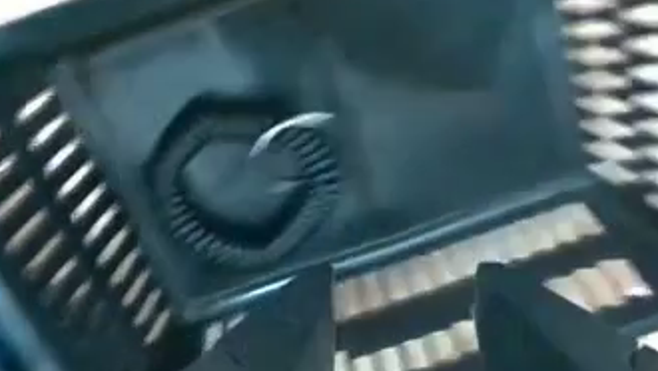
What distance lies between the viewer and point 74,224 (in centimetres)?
15.9

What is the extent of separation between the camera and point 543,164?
184mm

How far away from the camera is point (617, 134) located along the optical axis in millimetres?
164

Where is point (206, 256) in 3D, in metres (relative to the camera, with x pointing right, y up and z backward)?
(-0.035, -0.020, -0.186)

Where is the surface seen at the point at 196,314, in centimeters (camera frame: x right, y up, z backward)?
(-3.9, -3.8, -19.4)

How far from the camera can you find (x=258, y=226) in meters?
0.19

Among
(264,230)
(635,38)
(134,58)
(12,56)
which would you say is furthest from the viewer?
(264,230)

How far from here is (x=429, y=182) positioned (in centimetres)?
18.5

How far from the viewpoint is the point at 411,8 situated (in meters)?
0.16

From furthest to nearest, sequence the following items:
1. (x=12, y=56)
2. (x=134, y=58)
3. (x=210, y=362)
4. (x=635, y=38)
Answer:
(x=134, y=58)
(x=635, y=38)
(x=12, y=56)
(x=210, y=362)

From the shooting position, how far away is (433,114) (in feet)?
0.58

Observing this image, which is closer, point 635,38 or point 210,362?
point 210,362

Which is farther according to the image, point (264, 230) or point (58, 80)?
point (264, 230)

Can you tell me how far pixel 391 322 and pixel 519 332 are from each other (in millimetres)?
94

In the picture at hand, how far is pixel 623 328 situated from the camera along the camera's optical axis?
148mm

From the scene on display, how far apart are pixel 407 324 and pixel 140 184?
82mm

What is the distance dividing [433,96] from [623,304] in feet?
0.23

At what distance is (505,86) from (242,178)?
7.7cm

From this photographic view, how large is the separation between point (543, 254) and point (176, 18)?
4.46 inches

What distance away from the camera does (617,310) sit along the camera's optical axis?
15.2 centimetres

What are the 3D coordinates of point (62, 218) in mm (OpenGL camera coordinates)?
(-63, -8, -155)

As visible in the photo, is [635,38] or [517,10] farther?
[517,10]

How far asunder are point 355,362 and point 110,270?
68mm
